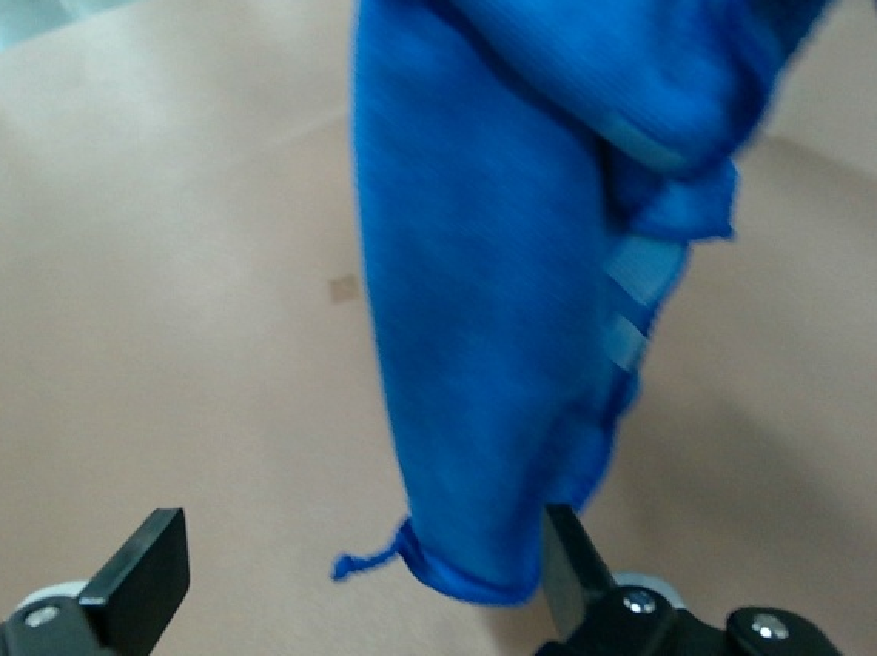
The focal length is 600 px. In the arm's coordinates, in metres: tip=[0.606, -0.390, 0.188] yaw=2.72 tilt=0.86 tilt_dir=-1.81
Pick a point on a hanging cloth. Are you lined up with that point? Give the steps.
Hanging cloth: pixel (523, 271)
Where the gripper would land if it went straight down: below the image
Error right in the image ≈ 0.052 m
Error up in the image ≈ 0.044 m
Image right, in the arm's axes = (cos(yaw), sin(yaw)) = (cos(2.72), sin(2.72)) = (-0.912, 0.409)
Image up, in the arm's axes = (-sin(yaw), cos(yaw)) = (-0.409, -0.912)
Move = error right * image right + error up * image up = 0.052 * (-0.912, 0.409) + 0.044 * (-0.409, -0.912) = (-0.065, -0.019) m
Goal = tip + move = (0.606, -0.390) + (-0.065, -0.019) = (0.541, -0.409) m
Length of the move = sqrt((-0.065)^2 + (-0.019)^2) = 0.068 m
Lined up (within 0.02 m)? 0.068 >= 0.02, so no
